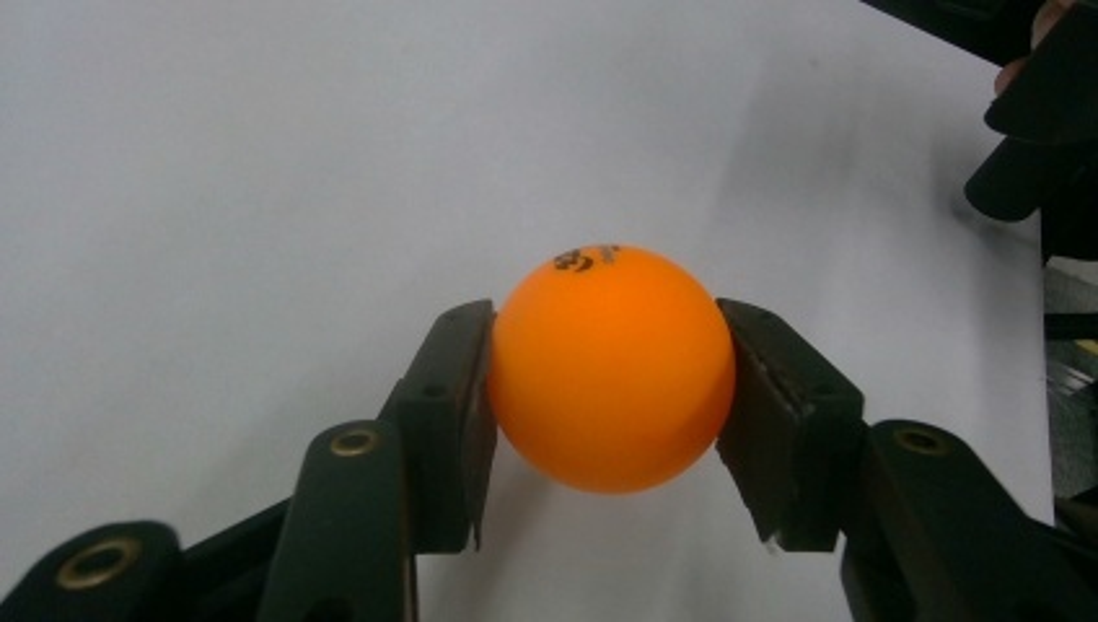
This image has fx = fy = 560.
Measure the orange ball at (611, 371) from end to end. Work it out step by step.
Physical size ≈ 3.3 cm
Opposite edges: (611, 247), (611, 491)
Apparent size = 491 − 247 = 244 px
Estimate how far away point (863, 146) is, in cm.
23.7
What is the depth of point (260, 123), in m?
0.18
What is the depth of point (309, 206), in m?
0.16
